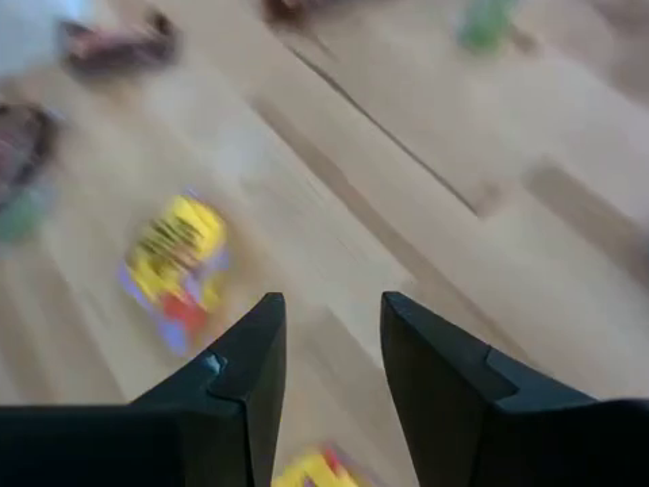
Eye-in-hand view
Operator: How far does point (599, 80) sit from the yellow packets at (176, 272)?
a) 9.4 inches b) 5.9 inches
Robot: a
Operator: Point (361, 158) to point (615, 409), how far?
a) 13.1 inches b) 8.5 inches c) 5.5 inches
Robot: b
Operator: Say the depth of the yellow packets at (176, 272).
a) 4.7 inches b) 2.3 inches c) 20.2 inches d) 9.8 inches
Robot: d
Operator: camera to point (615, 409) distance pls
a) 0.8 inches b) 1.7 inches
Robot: b
